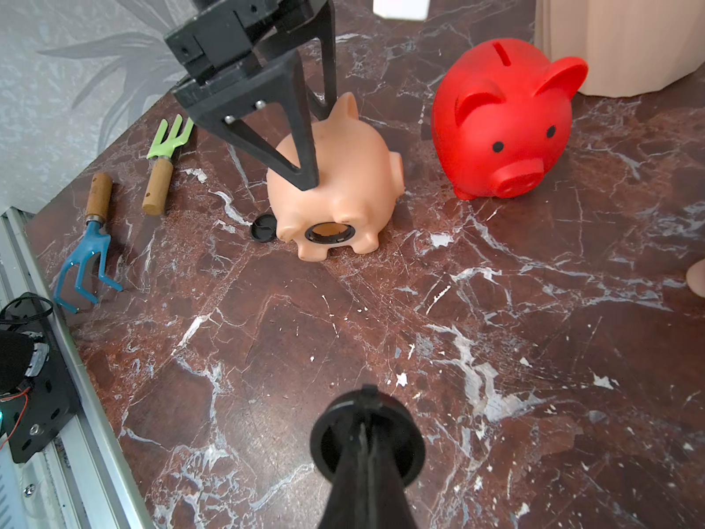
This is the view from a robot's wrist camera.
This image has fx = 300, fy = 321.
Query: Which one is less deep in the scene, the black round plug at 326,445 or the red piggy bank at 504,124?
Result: black round plug
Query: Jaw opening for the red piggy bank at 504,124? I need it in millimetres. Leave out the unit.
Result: 105
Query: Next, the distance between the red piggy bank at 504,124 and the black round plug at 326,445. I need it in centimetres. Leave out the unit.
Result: 21.5
